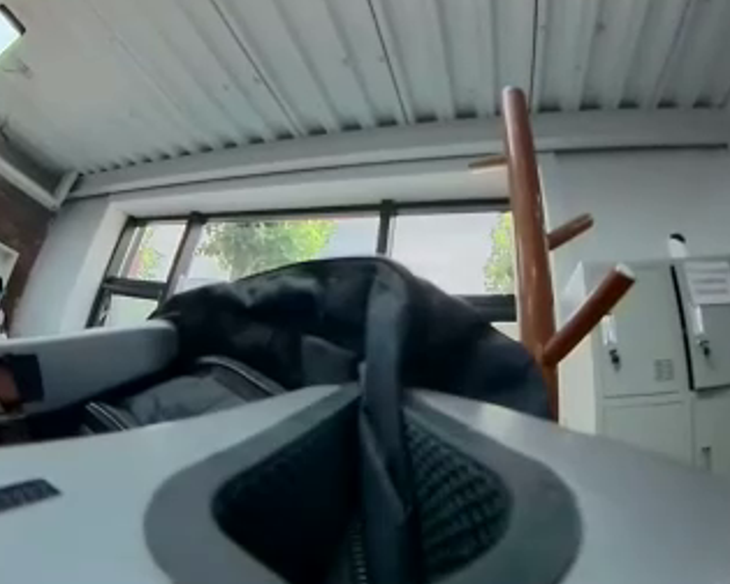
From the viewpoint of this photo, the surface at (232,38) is 1468 millimetres away.
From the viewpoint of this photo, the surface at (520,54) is 1379 millimetres away.
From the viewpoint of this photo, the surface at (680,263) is 957 millimetres away.
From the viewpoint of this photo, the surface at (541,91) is 1583 millimetres away.
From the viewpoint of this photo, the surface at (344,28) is 1376 millimetres away.
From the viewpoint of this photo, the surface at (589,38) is 1203 millimetres away.
